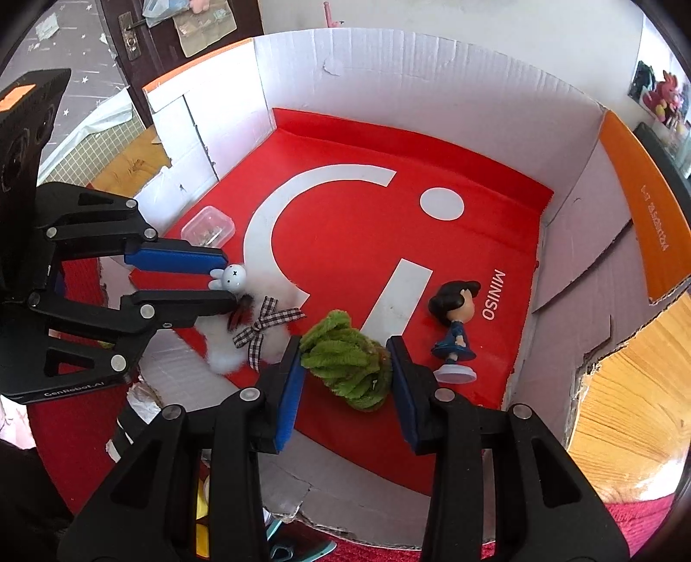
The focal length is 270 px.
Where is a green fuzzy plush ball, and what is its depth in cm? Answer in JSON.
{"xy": [349, 362], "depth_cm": 9.4}
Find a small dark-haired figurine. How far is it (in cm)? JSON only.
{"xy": [452, 307], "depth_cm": 11.8}
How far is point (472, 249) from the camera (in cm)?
15.5
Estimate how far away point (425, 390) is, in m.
0.081
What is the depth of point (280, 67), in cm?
17.5
